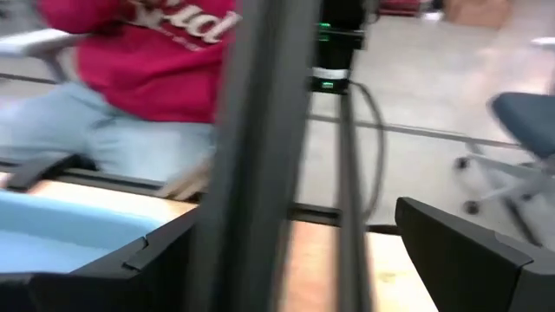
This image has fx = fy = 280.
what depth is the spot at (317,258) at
21.1 centimetres
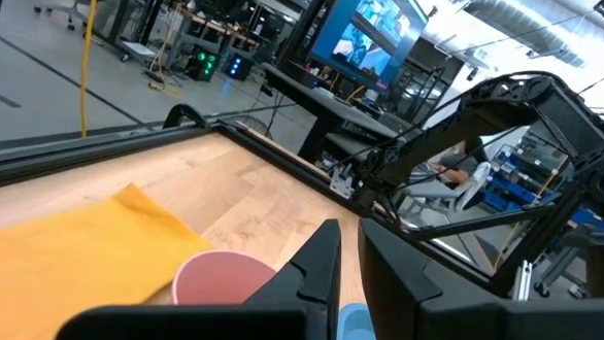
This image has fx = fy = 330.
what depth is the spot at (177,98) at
333.6 centimetres
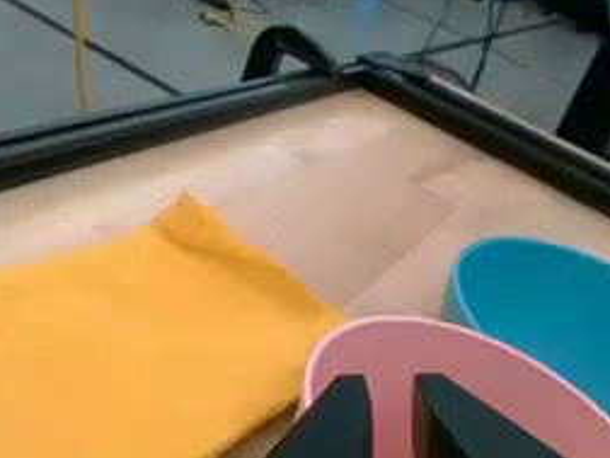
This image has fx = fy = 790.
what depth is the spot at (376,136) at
62.5 centimetres
